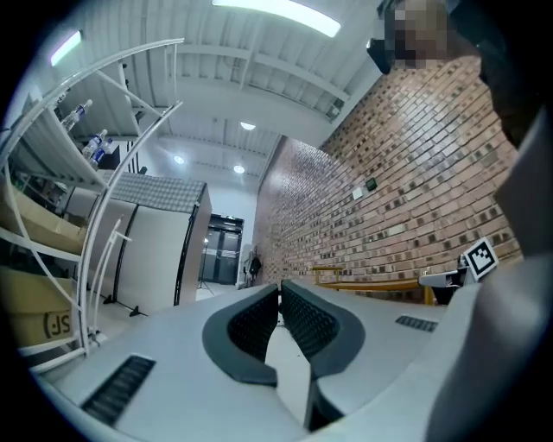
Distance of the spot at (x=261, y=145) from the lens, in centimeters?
525.3cm.

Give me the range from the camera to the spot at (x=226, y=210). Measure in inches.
237.3in.

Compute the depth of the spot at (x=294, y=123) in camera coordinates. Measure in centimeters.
151.0cm.

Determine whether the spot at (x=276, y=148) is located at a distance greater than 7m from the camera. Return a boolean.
False

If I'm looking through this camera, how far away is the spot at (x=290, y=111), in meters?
1.367m.

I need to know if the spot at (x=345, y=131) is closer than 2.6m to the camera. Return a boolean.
True

